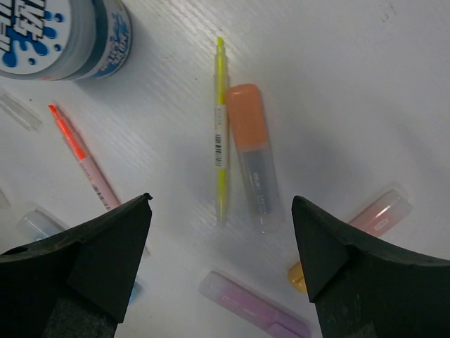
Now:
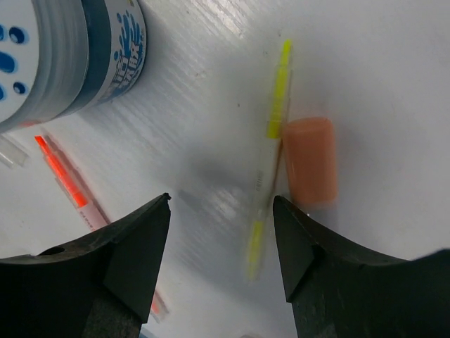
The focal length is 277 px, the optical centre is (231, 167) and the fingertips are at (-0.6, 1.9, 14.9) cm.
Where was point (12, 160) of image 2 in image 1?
[29, 123]
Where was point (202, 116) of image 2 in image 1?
[170, 88]
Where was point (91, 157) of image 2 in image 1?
[89, 121]
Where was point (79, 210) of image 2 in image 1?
[79, 162]
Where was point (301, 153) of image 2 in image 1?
[237, 110]
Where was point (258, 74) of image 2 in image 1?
[207, 57]
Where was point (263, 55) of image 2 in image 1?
[210, 45]
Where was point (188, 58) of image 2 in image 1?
[160, 46]
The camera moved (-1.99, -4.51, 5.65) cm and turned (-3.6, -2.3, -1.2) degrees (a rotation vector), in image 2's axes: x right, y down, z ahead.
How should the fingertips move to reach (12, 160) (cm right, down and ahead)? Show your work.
In image 1: (29, 123)
Lens distortion: small
Corrected for the turn = (29, 123) rotated by (3.6, 2.3, 1.2) degrees = (44, 102)
Shift in y = 102 - 160 = -58 px
Pixels from centre = 102 - 167 = -65 px
Depth = (focal length × move down - pixels from centre × move ahead) / shift = (277 × (-4.51) - (-65) × 5.65) / (-58) = (-1249.27 - (-367.25)) / (-58) = -882.02 / (-58) = 15.2 cm
Right of the camera ≈ -12.2 cm
Down from the camera ≈ -0.4 cm
From the fingertips = (right, down, depth) - fingertips = (-12.2, -0.4, 15.2) - (-0.6, 1.9, 14.9) = (-11.6, -2.3, 0.3) cm
Between the fingers? no
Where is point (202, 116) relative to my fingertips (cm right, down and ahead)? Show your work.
In image 1: (170, 88)
Lens distortion: small
Corrected for the turn = (170, 88) rotated by (3.6, 2.3, 1.2) degrees = (182, 68)
Shift in y = 68 - 116 = -48 px
Pixels from centre = 68 - 167 = -99 px
Depth = (focal length × move down - pixels from centre × move ahead) / shift = (277 × (-4.51) - (-99) × 5.65) / (-48) = (-1249.27 - (-559.35)) / (-48) = -689.92 / (-48) = 14.4 cm
Right of the camera = (x - centre x) × depth / focal length = (202 - 231) × 14.4 / 277 = -1.5 cm
Down from the camera = (y - centre y) × depth / focal length = (116 - 167) × 14.4 / 277 = -2.7 cm
From the fingertips = (right, down, depth) - fingertips = (-1.5, -2.7, 14.4) - (-0.6, 1.9, 14.9) = (-0.9, -4.6, -0.5) cm
Between the fingers? no
